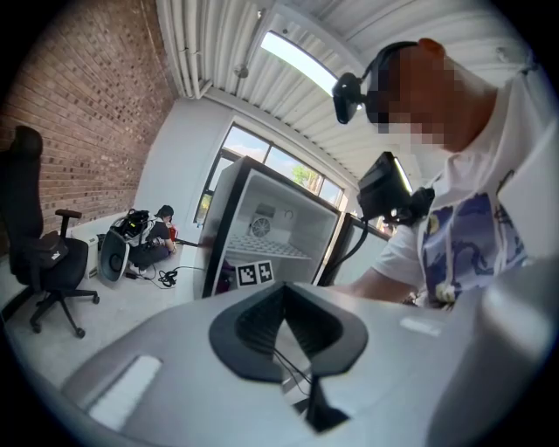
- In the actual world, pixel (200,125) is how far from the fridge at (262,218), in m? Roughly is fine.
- 2.51 m
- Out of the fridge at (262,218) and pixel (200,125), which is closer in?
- the fridge at (262,218)
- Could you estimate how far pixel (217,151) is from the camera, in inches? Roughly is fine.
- 83 in
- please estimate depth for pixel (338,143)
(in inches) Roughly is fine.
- 91 in
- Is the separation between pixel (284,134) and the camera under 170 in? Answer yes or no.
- yes
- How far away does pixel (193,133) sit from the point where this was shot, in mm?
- 1823 mm
